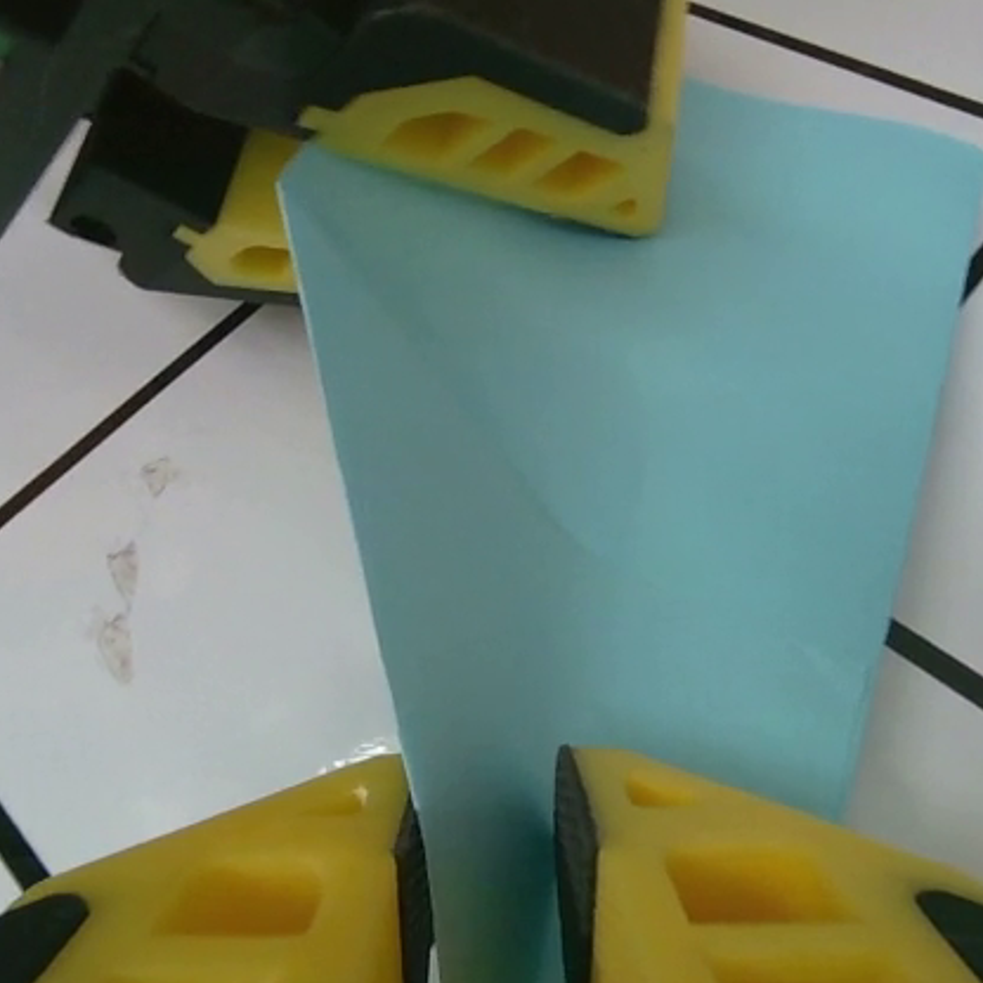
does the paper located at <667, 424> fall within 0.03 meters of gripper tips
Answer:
no
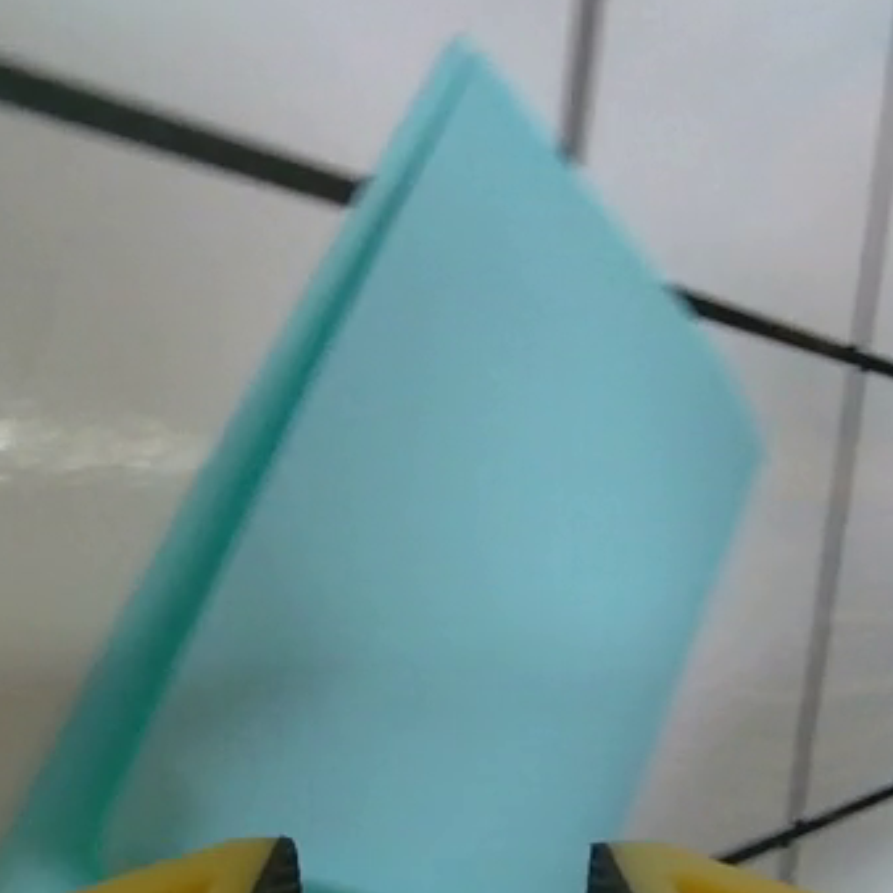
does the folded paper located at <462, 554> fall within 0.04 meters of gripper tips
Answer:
no
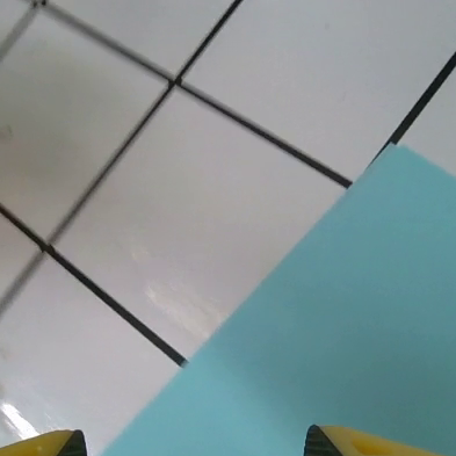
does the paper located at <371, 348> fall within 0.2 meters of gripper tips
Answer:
yes
